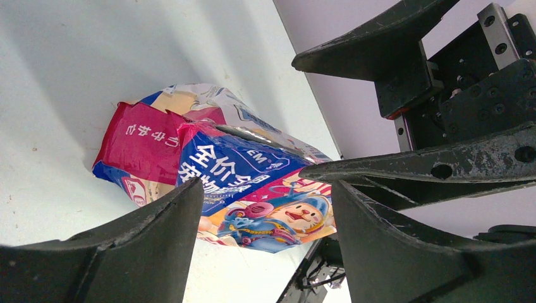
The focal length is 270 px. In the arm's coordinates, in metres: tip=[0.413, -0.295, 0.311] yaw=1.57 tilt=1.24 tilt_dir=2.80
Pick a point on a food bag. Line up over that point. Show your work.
Food bag: pixel (170, 144)
Going straight down, the gripper lands at: (109, 201)
Gap right in the image ≈ 0.030 m
Gap up in the image ≈ 0.063 m
Image right, in the arm's axes = (cos(yaw), sin(yaw)) = (cos(1.57), sin(1.57)) = (0.001, 1.000)
Image up, in the arm's axes = (-sin(yaw), cos(yaw)) = (-1.000, 0.001)
Move = gap right · image right + gap up · image up = 0.030 · (0.001, 1.000) + 0.063 · (-1.000, 0.001) = (-0.063, 0.030) m
Goal = tip + move = (0.413, -0.295) + (-0.063, 0.030) = (0.350, -0.265) m
Distance to move = √((-0.063)² + 0.030²) = 0.070 m
Lined up to begin with (within 0.02 m)? 0.070 ≥ 0.02, so no
